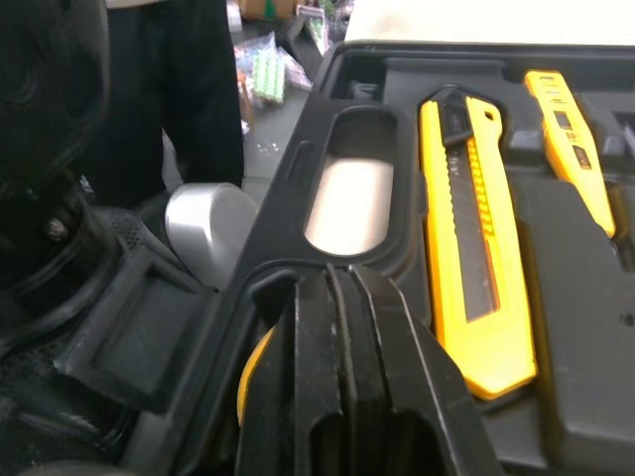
Could you estimate how far the handle cut-out at column 347, row 203 is from the camera? -> About 14.6 centimetres from the camera.
Distance of the surface at column 482, row 132 from the lens? -> 15.0 centimetres, roughly.
Depth check: is the surface at column 490, row 80 in front of the surface at column 404, row 199 from the camera's point of view? Return a boolean. -> false
Guess how far the surface at column 111, row 303 is from the lens. -> Depth: 8.9 centimetres.
What depth does the camera see the surface at column 530, row 353 at? -> Somewhere near 9.1 centimetres.
Which has the lower depth value, the surface at column 615, row 381 or the surface at column 231, row 220? -> The surface at column 615, row 381 is closer.
